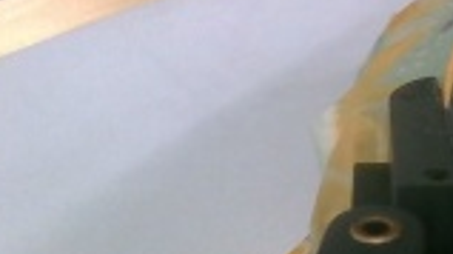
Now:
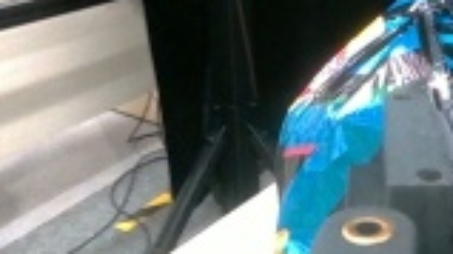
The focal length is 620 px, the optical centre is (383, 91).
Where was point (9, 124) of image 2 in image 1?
out of view
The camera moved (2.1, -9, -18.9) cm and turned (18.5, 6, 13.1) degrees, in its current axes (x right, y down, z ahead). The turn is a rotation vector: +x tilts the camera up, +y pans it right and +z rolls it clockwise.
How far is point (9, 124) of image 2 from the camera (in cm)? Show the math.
In image 1: out of view, so can't triangulate
Depth ≈ 152.7 cm
